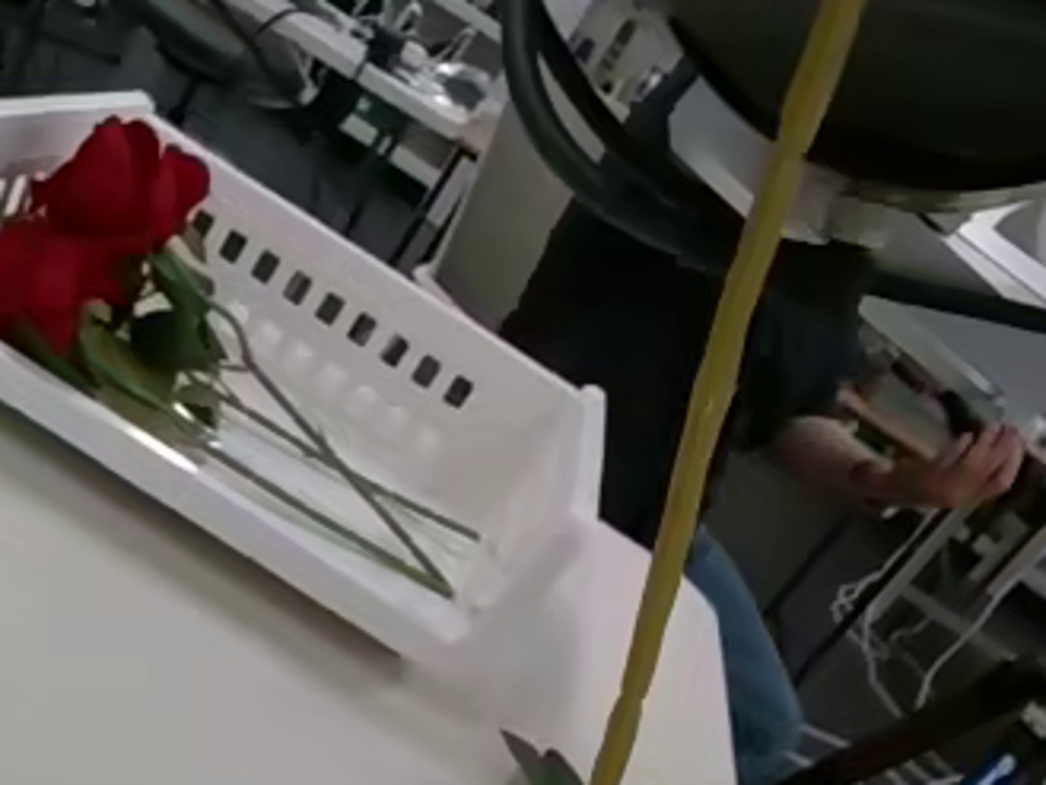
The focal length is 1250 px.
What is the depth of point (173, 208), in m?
0.65
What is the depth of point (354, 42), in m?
2.84
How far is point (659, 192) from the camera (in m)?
0.19
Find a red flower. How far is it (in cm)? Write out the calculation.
Position in the image: (20, 278)
Edges: (11, 338), (63, 236)
Size in pixels = √((63 - 11)² + (338 - 236)²) = 114 px
Physical size ≈ 5.8 cm
Distance = focal length × physical size / size in pixels = 1250 × 5.8 / 114 = 63.6 cm
